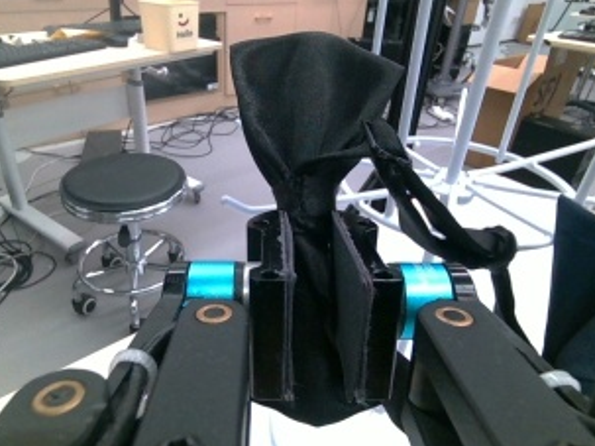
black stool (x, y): (124,189)
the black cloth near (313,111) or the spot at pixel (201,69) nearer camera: black cloth near (313,111)
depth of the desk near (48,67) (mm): 1090
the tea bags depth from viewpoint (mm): Not found.
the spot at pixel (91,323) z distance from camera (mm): 1197
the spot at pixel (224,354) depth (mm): 60
